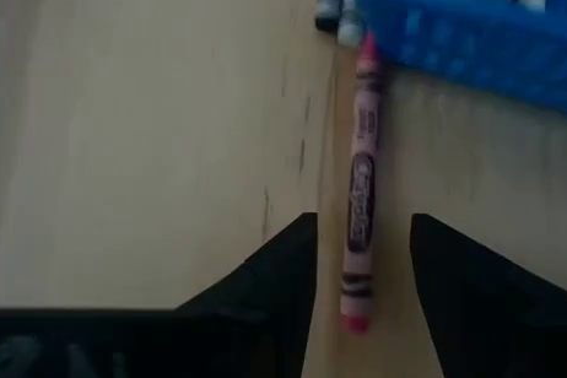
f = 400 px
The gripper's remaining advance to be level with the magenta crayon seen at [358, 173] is 1.4 cm.
